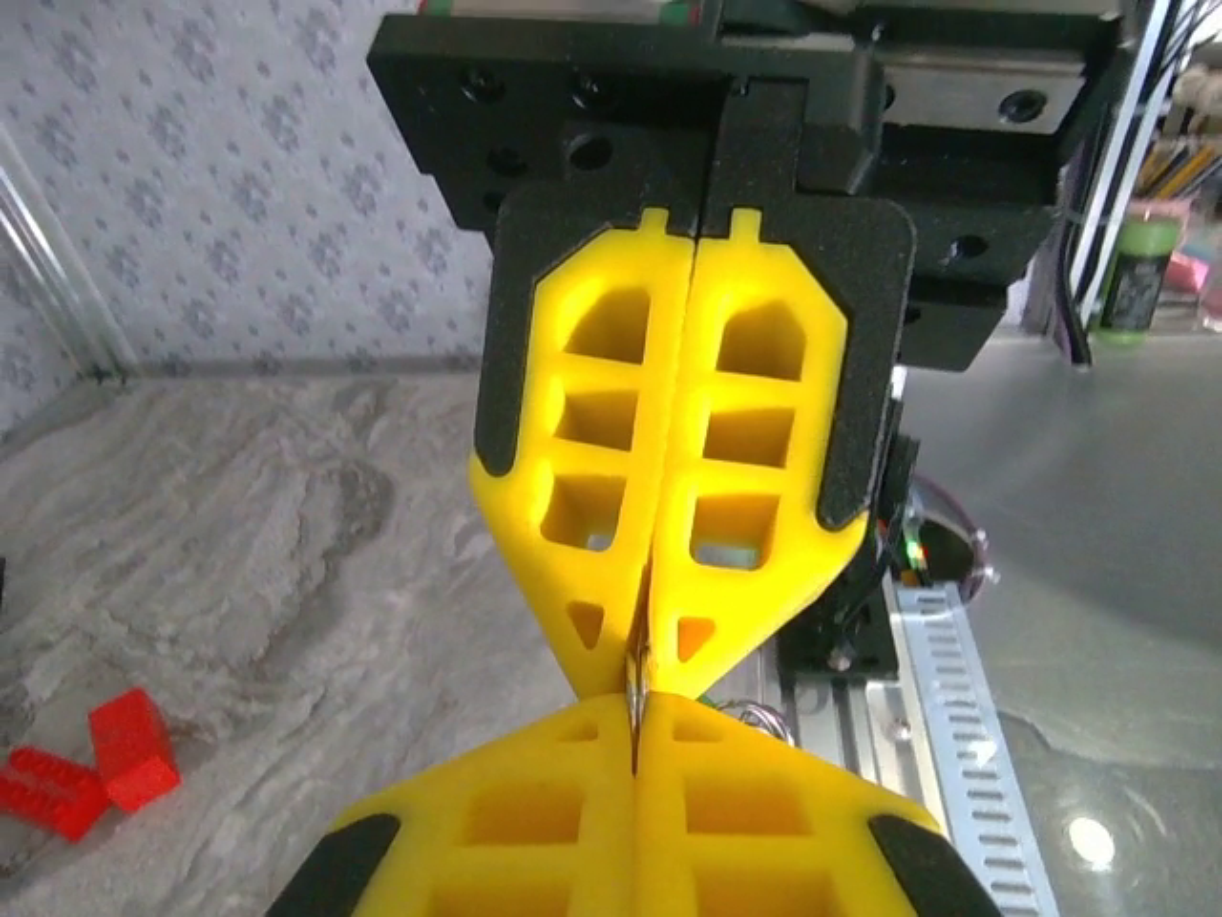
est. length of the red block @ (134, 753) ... 63 mm
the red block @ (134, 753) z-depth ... 410 mm
